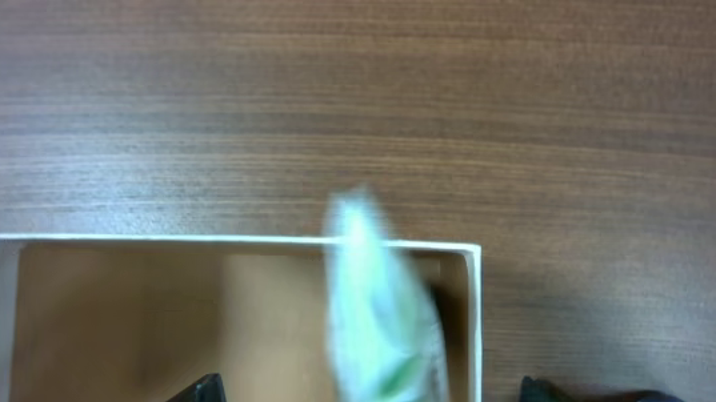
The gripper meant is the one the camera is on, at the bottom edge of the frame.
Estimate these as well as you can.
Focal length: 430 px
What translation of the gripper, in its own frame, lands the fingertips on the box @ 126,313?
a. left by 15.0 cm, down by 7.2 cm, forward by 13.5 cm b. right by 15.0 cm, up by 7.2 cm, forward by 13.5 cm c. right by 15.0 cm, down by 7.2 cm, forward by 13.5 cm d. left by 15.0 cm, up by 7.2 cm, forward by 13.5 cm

a

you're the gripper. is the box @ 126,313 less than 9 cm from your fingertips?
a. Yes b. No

b

